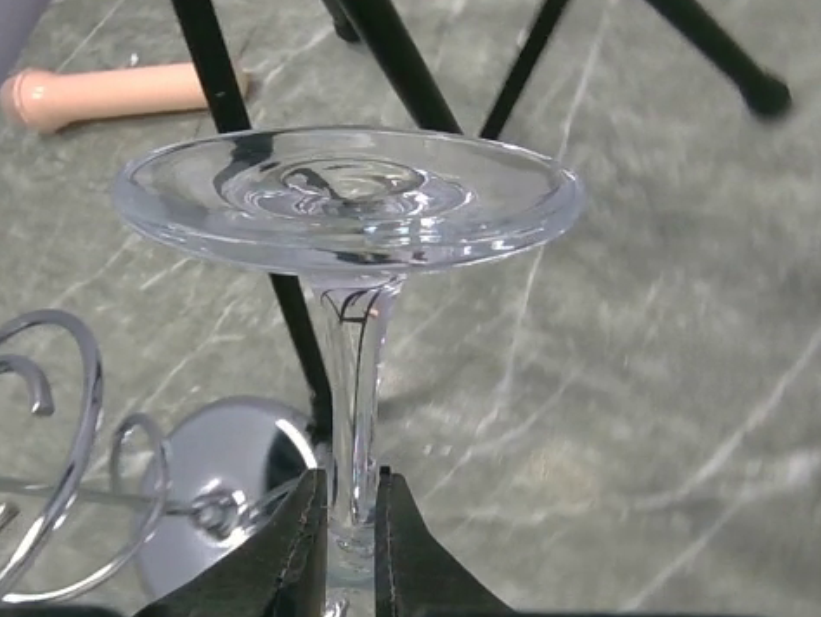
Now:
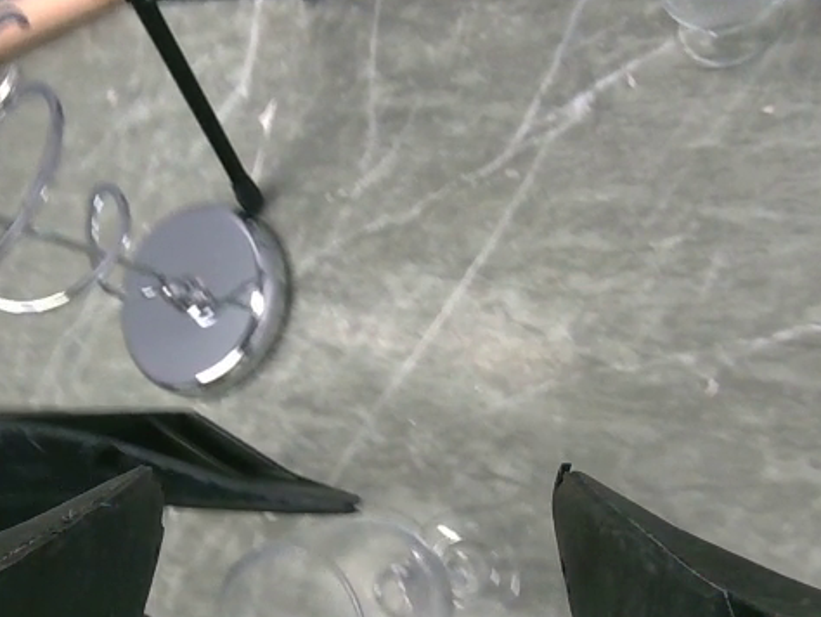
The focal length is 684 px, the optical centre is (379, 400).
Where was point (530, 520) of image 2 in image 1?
out of view
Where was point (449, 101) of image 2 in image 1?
[616, 389]
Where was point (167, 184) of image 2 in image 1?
[233, 349]
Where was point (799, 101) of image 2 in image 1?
out of view
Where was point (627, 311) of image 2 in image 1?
out of view
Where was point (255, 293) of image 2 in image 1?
hidden
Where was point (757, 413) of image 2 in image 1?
out of view
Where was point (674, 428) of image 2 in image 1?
out of view
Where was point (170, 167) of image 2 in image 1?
[242, 328]
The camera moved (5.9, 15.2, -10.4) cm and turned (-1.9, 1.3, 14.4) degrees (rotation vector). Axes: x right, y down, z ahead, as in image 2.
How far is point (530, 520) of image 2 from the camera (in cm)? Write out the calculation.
Same point in image 1: out of view, so can't triangulate
Depth by eye ~ 39.7 cm
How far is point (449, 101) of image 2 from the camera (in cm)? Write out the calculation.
Same point in image 1: (616, 389)
Lens distortion: small
Corrected for the turn = (616, 389) rotated by (1.9, -1.3, -14.4) degrees = (587, 310)
Shift in y = 310 - 101 = 209 px
Pixels from centre = 310 - 400 = -90 px
Depth = (focal length * move down - pixels from centre * move ahead) / shift = (684 * 15.2 - (-90) * (-10.4)) / 209 = (10396.8 - 936) / 209 = 9460.8 / 209 = 45.3 cm
